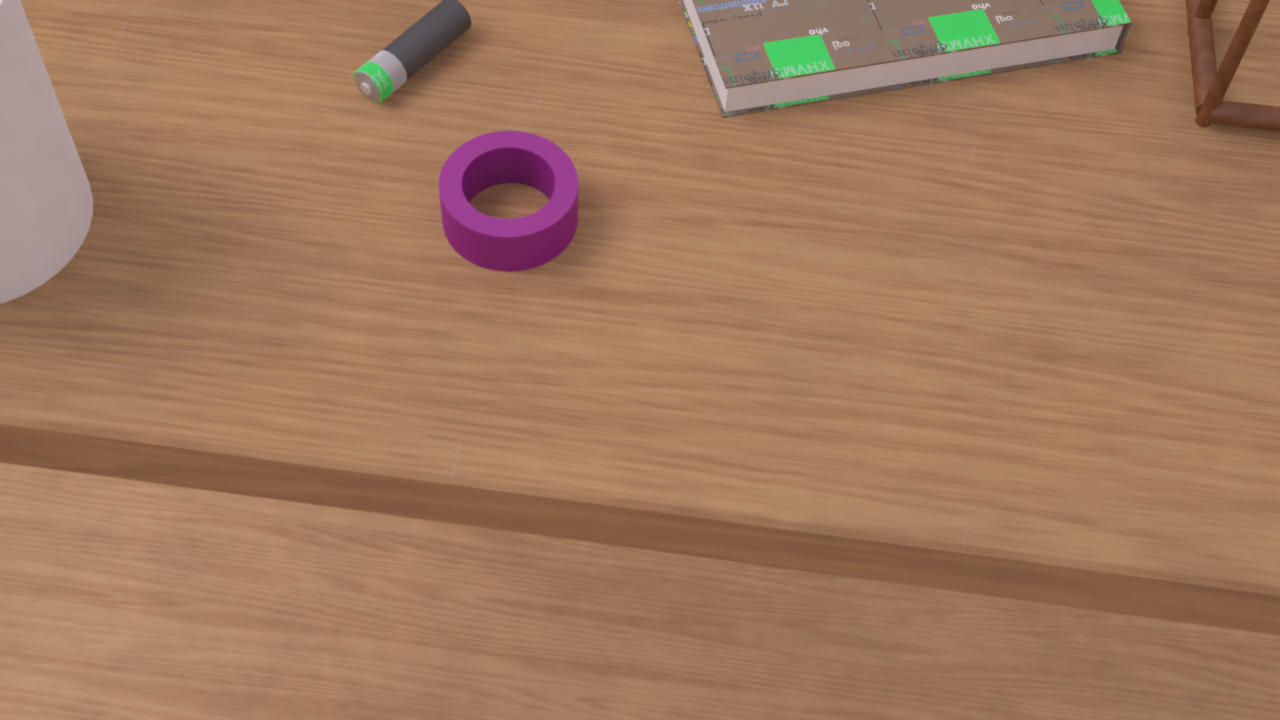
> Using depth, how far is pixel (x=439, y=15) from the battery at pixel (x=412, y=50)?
0.8 in.
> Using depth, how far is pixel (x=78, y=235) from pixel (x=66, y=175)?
1.0 in.
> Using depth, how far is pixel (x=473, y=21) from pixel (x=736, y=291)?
6.3 in.
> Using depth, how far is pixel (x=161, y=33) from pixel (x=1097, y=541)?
15.2 in.
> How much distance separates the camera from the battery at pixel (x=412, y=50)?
23.4 in.
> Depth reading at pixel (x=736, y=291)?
21.8 in.
